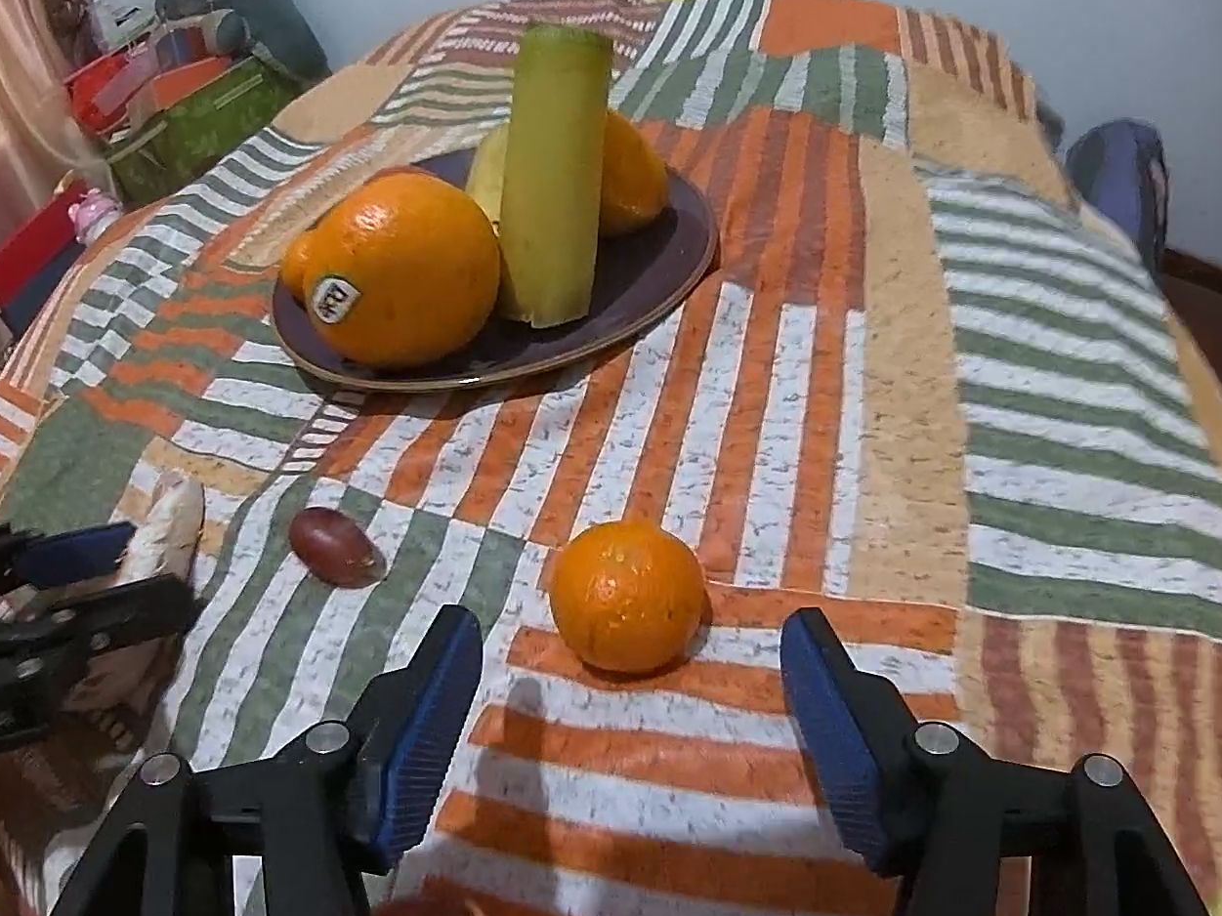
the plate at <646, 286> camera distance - 21.4 centimeters
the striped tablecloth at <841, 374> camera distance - 19.0 centimeters
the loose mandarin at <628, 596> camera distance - 13.2 centimeters
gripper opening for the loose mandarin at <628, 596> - 3.7 centimeters
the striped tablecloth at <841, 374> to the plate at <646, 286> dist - 7.7 centimeters
